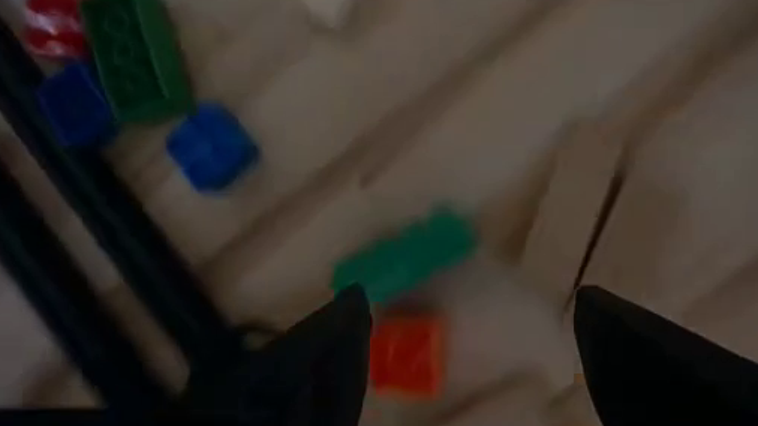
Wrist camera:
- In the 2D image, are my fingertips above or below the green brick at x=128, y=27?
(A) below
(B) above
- (A) below
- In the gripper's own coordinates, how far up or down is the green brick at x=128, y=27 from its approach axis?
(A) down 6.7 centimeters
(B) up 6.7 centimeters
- (B) up 6.7 centimeters
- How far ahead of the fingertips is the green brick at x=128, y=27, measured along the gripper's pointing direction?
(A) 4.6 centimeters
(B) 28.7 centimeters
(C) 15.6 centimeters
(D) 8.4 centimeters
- (C) 15.6 centimeters
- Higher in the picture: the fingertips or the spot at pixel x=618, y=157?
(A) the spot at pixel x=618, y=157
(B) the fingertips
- (A) the spot at pixel x=618, y=157
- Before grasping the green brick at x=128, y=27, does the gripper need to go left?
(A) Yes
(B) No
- (A) Yes
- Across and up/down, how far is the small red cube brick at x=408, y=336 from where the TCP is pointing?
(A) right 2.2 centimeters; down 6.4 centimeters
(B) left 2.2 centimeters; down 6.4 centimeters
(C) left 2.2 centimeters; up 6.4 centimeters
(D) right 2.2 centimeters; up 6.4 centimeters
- (B) left 2.2 centimeters; down 6.4 centimeters
